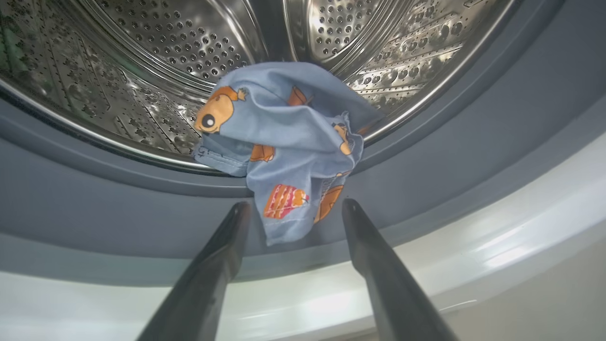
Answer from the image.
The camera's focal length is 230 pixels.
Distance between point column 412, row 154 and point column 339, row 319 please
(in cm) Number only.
13.9
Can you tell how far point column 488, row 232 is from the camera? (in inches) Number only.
5.3
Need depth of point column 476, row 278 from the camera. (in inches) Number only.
6.2
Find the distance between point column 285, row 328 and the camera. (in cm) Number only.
17.6
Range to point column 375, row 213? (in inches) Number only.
5.1
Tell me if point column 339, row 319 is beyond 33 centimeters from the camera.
no
